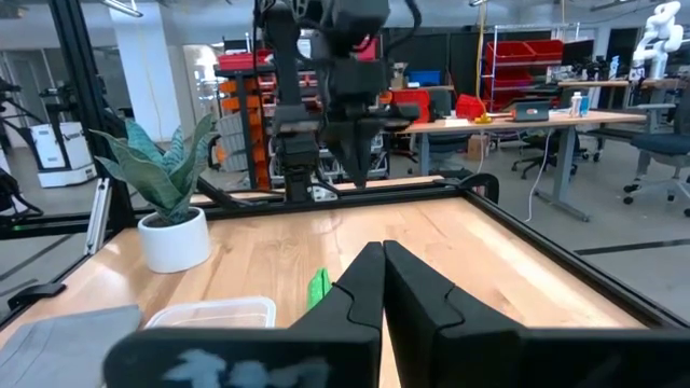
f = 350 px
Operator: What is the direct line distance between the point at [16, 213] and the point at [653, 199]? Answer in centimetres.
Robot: Somewhere around 377.2 cm.
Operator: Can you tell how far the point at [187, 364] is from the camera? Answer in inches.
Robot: About 1.4 in.
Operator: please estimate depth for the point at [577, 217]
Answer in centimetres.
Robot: Approximately 254.9 cm.
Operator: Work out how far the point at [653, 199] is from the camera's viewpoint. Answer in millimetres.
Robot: Roughly 2783 mm from the viewpoint.
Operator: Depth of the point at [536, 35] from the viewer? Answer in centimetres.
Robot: About 413.6 cm.
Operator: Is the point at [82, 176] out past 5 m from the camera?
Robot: No.
